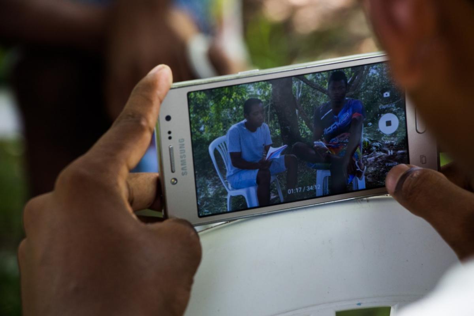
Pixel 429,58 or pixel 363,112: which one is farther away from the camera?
Pixel 363,112.
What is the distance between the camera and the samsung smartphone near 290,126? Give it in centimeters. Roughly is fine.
39 centimetres.
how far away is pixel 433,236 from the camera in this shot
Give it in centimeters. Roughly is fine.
36 centimetres.
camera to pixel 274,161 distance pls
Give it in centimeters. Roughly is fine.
39 centimetres.
